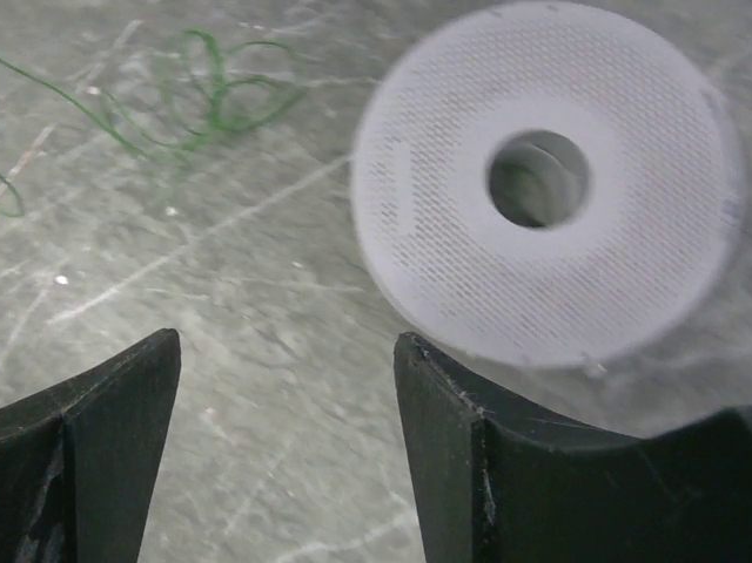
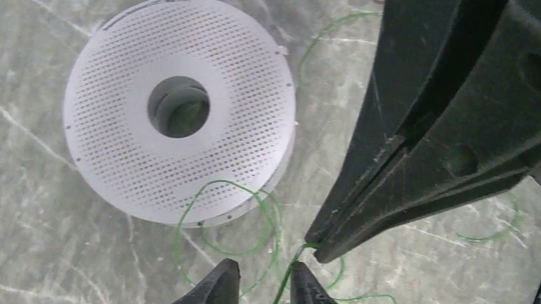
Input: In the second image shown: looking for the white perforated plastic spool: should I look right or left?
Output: left
